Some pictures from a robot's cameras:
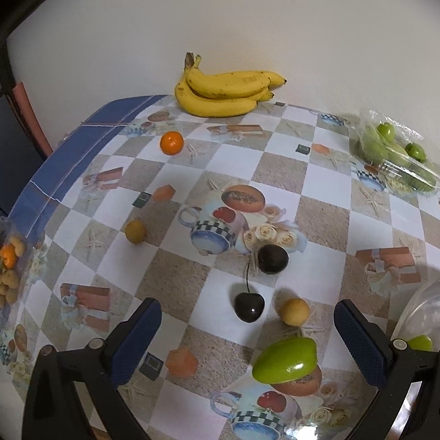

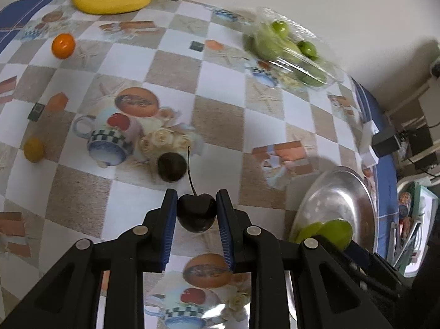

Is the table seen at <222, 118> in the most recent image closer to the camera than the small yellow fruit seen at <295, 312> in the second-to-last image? No
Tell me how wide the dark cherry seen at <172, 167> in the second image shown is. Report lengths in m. ~0.028 m
